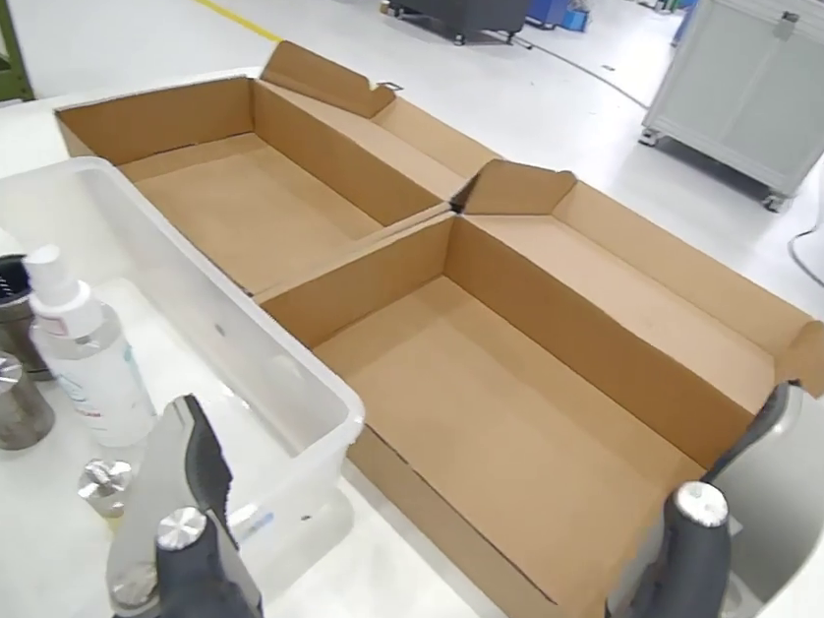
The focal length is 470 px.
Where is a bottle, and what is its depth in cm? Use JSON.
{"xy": [78, 332], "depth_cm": 22.8}
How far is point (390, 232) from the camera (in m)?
0.390
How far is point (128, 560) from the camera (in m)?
0.084
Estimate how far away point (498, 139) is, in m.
2.138
